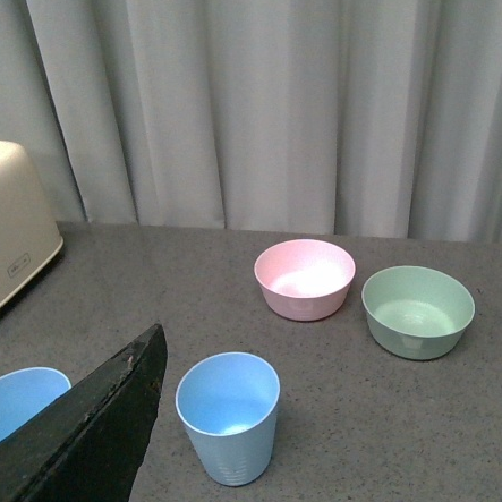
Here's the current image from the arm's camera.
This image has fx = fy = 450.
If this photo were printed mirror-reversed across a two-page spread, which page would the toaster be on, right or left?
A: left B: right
B
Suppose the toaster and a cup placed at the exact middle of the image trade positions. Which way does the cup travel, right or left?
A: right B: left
B
